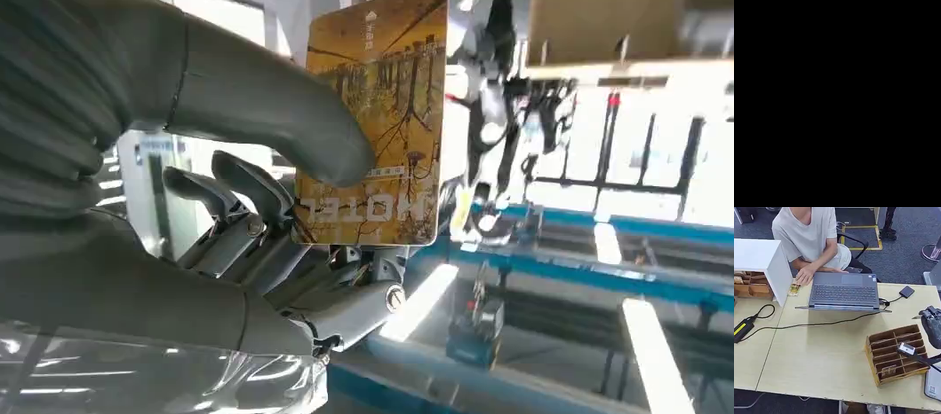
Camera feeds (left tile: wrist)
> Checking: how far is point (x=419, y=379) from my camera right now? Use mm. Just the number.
2490
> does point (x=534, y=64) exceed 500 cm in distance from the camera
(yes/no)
no
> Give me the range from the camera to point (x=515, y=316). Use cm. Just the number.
341.7
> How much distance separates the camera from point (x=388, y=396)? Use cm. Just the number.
224.7
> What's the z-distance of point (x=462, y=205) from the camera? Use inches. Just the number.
82.2
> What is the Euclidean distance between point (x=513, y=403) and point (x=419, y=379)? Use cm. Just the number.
57.8
